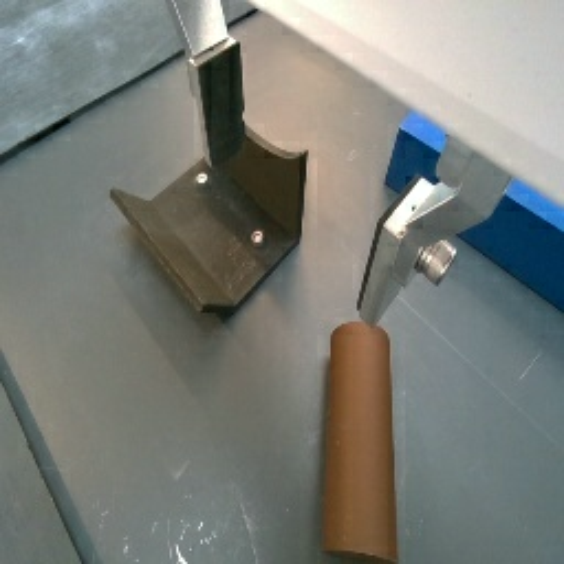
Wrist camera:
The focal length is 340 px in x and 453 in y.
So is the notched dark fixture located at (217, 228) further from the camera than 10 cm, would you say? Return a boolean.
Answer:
True
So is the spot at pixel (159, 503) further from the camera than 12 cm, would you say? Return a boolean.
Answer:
True
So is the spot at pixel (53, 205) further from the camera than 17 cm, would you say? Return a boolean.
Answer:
True
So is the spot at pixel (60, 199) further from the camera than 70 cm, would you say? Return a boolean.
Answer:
False
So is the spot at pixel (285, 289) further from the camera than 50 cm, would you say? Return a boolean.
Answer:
False
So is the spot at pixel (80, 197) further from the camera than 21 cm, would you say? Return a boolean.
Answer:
True
